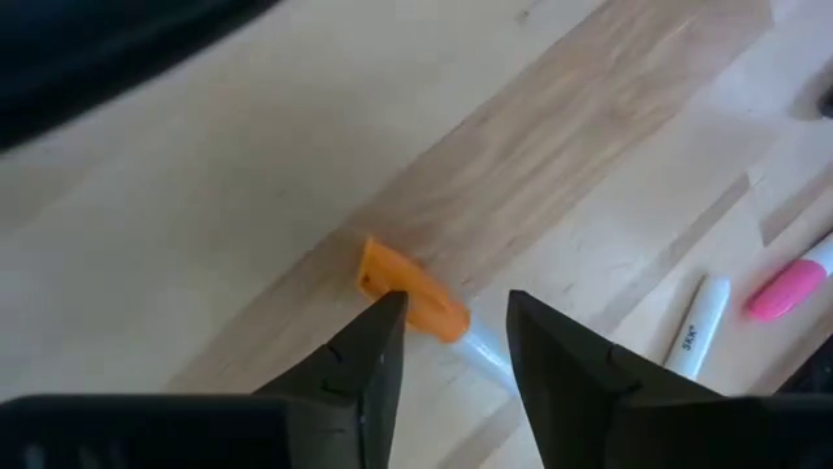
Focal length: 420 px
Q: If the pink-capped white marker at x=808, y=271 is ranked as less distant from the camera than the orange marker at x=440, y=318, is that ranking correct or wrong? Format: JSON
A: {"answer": "wrong"}
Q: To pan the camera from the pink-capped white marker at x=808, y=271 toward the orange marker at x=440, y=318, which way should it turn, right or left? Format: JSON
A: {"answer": "left"}
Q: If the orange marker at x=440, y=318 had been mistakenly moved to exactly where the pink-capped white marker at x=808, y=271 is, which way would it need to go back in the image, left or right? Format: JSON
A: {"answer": "left"}
